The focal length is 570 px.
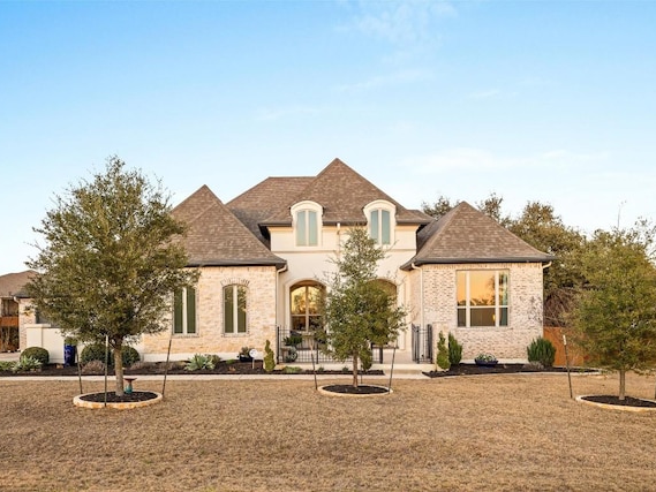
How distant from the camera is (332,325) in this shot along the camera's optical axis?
14.5 meters

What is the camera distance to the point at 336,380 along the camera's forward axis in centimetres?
1597

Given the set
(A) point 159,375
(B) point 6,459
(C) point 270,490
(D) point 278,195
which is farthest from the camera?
(D) point 278,195

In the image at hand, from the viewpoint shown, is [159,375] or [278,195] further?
[278,195]

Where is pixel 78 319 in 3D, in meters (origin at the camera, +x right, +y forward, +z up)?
(-5.45, 12.35, -1.61)

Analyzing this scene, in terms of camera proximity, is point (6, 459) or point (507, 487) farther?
point (6, 459)

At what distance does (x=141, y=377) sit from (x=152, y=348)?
336 centimetres

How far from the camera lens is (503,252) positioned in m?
20.3

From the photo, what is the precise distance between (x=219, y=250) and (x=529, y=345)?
37.4 ft

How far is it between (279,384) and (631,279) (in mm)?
8827

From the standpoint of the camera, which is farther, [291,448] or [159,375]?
[159,375]

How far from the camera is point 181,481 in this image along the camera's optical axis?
22.7 ft

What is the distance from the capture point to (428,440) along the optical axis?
9.09 m

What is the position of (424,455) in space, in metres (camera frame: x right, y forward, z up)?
(1.38, 8.22, -3.01)

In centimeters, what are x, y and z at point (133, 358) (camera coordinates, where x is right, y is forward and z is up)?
(-656, 1906, -381)

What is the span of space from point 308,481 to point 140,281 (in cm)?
722

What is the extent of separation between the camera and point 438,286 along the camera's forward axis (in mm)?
20161

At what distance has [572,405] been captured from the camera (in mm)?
12628

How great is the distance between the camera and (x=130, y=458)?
8.01m

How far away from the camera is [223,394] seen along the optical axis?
13.4 meters

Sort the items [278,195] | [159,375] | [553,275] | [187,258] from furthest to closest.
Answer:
1. [553,275]
2. [278,195]
3. [159,375]
4. [187,258]

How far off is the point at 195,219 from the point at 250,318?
4899 mm

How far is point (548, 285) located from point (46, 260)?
27.3 meters
